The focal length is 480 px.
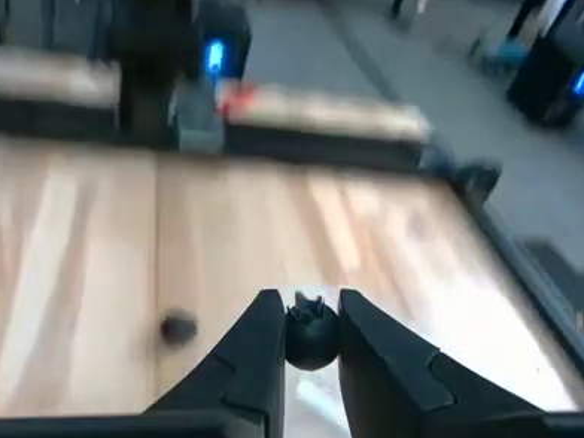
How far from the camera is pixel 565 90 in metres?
3.106

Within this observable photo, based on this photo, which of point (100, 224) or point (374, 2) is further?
point (374, 2)

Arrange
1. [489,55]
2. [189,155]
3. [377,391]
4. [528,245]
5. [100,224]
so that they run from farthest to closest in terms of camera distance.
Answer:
[489,55] → [528,245] → [189,155] → [100,224] → [377,391]

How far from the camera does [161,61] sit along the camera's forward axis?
45.5cm

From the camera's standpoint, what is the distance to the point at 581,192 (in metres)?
2.703

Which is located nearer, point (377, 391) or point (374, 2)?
point (377, 391)

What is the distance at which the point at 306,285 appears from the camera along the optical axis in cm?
41.5

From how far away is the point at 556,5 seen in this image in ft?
11.893

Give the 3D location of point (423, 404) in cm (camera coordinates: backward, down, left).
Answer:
(-6.2, 2.4, -1.7)

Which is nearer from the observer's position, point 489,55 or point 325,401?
point 325,401

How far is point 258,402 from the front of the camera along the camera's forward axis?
60mm

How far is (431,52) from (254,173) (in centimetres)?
381.6

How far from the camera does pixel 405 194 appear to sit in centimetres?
56.9

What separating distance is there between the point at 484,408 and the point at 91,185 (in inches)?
17.10

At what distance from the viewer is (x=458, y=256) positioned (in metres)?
0.502

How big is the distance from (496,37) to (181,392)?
4.939 meters

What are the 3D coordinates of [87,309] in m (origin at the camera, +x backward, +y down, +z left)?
(-0.339, 0.064, 0.146)

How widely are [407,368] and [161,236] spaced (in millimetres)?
366

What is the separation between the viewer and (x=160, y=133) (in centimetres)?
49.8

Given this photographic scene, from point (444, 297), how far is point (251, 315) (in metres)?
0.389

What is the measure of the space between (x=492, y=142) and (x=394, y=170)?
2.579 metres

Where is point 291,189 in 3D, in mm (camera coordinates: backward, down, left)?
(-515, -30, 1)

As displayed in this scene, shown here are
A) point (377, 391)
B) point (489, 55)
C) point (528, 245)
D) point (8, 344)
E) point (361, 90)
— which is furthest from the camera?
point (489, 55)
